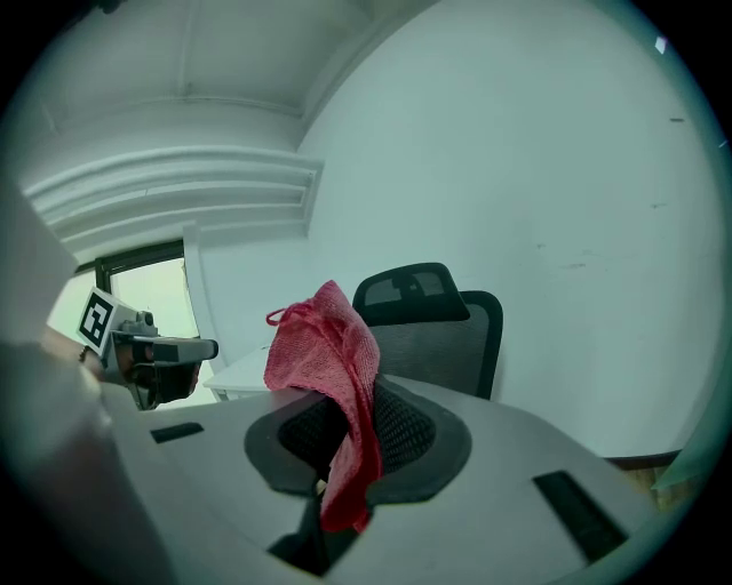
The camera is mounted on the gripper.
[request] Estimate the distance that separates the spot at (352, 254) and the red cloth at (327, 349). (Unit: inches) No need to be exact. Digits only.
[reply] 41
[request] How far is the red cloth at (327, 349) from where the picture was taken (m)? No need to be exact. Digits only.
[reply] 0.10
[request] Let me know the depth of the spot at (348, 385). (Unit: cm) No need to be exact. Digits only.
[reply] 9
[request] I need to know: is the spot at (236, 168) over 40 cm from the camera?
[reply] Yes.
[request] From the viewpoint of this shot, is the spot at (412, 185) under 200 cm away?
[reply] Yes.
